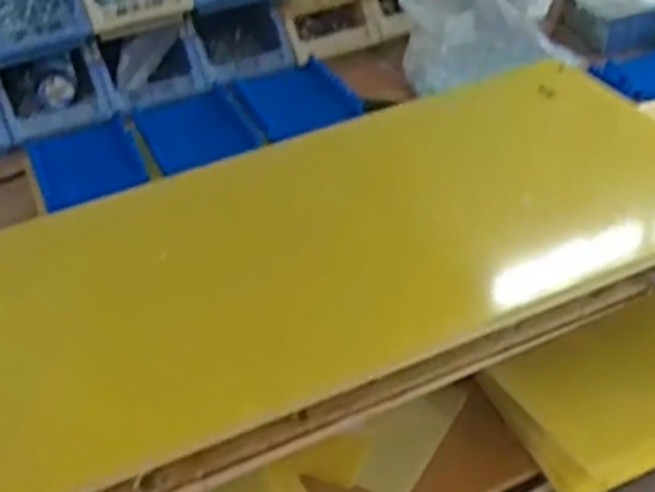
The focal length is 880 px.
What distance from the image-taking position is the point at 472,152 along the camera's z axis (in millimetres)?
884

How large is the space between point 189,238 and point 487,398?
24.70 inches

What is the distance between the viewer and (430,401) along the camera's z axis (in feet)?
3.975

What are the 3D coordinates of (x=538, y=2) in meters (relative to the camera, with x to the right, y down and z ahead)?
(0.280, -0.323, 1.166)

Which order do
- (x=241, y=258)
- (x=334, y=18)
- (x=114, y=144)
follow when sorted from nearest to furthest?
1. (x=241, y=258)
2. (x=114, y=144)
3. (x=334, y=18)

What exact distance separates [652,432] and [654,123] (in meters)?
0.473

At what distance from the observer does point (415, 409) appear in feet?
3.954

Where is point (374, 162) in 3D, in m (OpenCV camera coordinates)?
(0.045, -0.081, 0.854)

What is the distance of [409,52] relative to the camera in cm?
115.8

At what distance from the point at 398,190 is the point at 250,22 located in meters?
0.543

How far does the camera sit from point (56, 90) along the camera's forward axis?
3.555 feet

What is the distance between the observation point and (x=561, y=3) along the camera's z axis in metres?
1.215

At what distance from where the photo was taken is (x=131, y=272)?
747 millimetres

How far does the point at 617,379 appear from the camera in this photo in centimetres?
125.8

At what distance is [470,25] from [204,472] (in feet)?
2.539

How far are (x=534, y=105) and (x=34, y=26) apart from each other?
58.3 centimetres

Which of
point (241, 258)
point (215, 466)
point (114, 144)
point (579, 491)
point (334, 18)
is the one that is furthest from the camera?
point (334, 18)

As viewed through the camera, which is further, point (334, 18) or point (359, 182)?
point (334, 18)

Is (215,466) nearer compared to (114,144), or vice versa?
(215,466)

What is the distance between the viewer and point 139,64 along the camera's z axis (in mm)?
1158

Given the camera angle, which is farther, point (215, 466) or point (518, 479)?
point (518, 479)

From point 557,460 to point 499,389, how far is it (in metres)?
0.131

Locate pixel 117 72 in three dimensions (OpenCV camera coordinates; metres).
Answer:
(-0.277, -0.229, 1.144)
